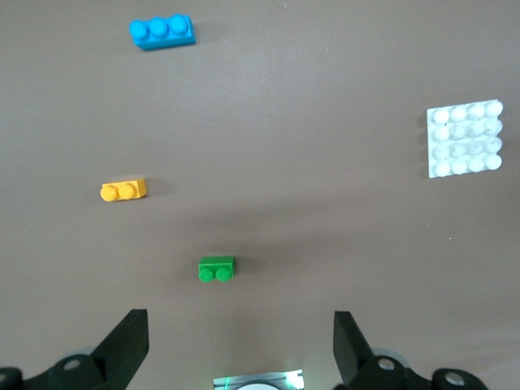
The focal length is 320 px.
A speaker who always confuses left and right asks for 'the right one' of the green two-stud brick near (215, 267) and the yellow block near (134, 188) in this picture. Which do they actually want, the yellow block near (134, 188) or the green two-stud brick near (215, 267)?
The yellow block.
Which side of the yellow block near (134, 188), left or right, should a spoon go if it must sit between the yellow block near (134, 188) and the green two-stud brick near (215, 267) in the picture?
Right.
